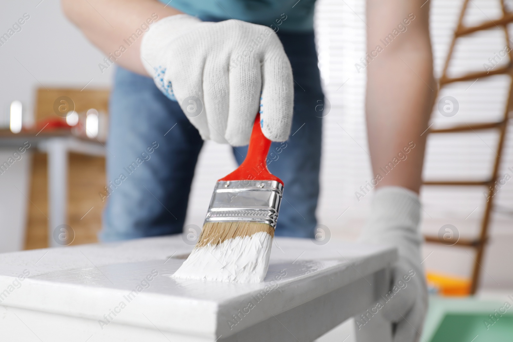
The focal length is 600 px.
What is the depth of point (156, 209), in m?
0.859
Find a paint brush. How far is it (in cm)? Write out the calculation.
Position in the image: (238, 221)
Edges: (217, 280), (258, 113)
Span in pixels = √((258 - 217)² + (280 - 113)²) = 172 px
Physical span ≈ 14.1 cm
Distance from the camera = focal length · physical span / span in pixels = 600 · 14.1 / 172 = 49.2 cm
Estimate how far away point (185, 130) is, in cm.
85.6
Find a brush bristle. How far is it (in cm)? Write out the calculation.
Position in the image: (230, 253)
Edges: (173, 274), (272, 240)
Span in pixels = √((272 - 173)² + (274 - 240)²) = 105 px
Physical span ≈ 8.3 cm
Distance from the camera = focal length · physical span / span in pixels = 600 · 8.3 / 105 = 47.4 cm
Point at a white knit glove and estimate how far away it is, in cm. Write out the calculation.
Position in the image: (222, 76)
Edges: (147, 31), (291, 117)
Span in pixels = √((291 - 147)² + (117 - 31)²) = 168 px
Physical span ≈ 15.5 cm
Distance from the camera = focal length · physical span / span in pixels = 600 · 15.5 / 168 = 55.4 cm
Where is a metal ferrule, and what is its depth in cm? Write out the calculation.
Position in the image: (246, 202)
Edges: (210, 205), (281, 199)
Span in pixels = √((281 - 210)² + (205 - 199)²) = 71 px
Physical span ≈ 5.9 cm
Distance from the camera = focal length · physical span / span in pixels = 600 · 5.9 / 71 = 49.9 cm
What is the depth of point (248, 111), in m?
0.560
